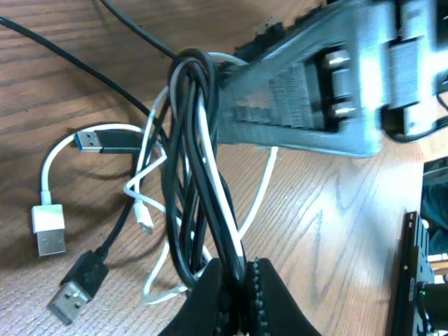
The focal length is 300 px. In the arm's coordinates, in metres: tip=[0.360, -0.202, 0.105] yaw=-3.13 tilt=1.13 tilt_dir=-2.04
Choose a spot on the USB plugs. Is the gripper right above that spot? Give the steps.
USB plugs: at (53, 234)
Where the gripper would land: (96, 294)
Gap right in the image ~ -0.030 m
Gap up in the image ~ 0.028 m
Image right, in the arm's axes = (cos(yaw), sin(yaw)) = (cos(-3.13), sin(-3.13)) = (-1.000, -0.012)
Image up, in the arm's axes = (-sin(yaw), cos(yaw)) = (0.012, -1.000)
Move = gap right * image right + gap up * image up = -0.030 * (-1.000, -0.012) + 0.028 * (0.012, -1.000) = (0.030, -0.028) m
Goal = tip + move = (0.360, -0.202) + (0.030, -0.028) = (0.390, -0.230) m
Length of the move = sqrt(0.030**2 + (-0.028)**2) = 0.041 m
Lined up (within 0.02 m)? 0.041 >= 0.02, so no
